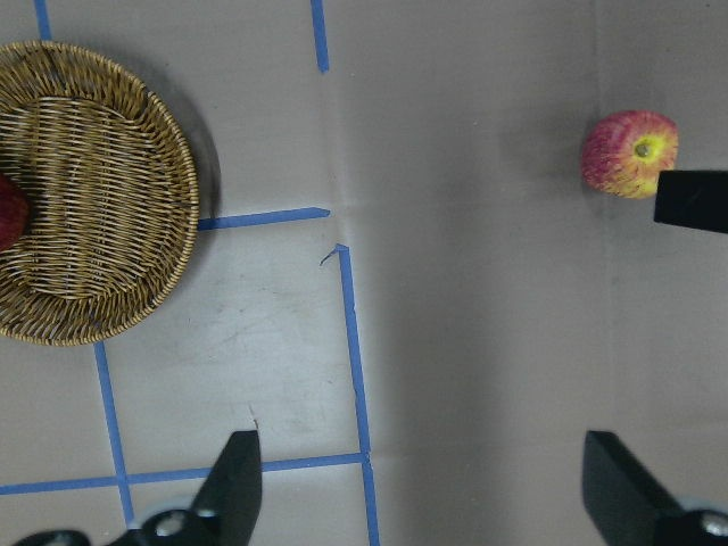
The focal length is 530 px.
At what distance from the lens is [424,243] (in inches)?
18.86

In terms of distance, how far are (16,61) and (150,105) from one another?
0.368 ft

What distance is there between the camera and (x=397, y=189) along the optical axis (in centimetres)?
47.0

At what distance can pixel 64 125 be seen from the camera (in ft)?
1.475

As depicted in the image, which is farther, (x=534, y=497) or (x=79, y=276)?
(x=534, y=497)

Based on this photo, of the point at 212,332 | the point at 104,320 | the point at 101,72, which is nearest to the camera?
the point at 101,72

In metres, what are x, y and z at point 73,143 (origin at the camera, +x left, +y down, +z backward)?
(0.257, -0.110, -0.453)

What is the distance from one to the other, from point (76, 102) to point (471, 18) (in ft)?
1.113

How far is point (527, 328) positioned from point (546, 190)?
127 millimetres

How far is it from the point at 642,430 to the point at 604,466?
451 mm

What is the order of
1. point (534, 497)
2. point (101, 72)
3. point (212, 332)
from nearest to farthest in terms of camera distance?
point (101, 72)
point (212, 332)
point (534, 497)

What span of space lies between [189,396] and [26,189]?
0.230 metres

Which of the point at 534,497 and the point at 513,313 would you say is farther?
the point at 534,497

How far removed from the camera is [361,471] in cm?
51.4

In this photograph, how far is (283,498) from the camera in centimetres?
51.8

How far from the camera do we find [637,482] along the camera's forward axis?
0.114m

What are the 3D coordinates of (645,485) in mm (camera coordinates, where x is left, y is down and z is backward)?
(-58, 45, -113)

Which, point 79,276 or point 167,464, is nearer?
point 79,276

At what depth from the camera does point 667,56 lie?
453 millimetres

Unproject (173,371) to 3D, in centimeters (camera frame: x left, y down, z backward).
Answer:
(18.7, 9.2, -49.5)

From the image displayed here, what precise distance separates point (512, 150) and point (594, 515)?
37.9cm

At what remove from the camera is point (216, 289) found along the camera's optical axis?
1.586 feet

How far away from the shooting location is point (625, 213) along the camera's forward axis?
47.7cm
